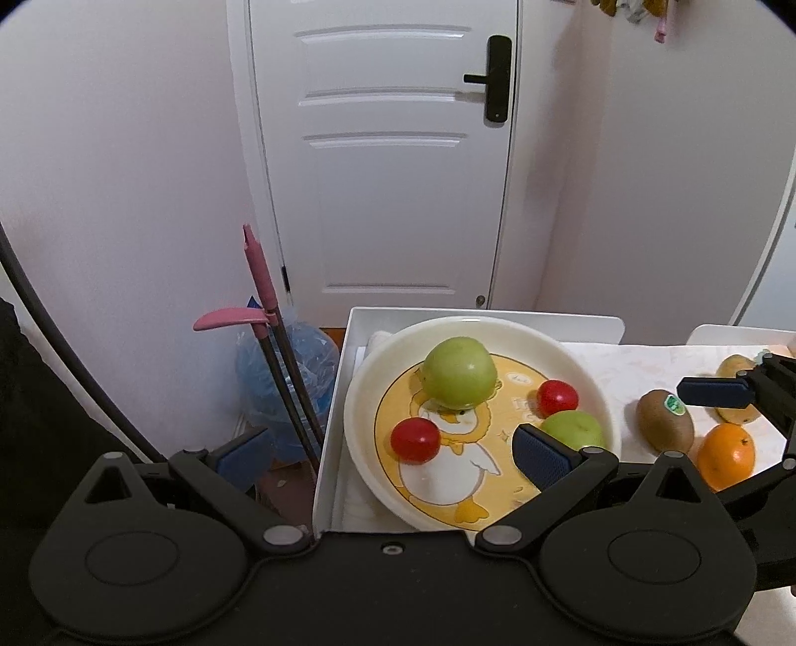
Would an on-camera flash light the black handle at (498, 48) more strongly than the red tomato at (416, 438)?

no

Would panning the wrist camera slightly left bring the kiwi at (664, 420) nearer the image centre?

no

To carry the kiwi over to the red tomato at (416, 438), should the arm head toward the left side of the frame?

yes

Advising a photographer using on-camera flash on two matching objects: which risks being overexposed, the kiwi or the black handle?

the kiwi

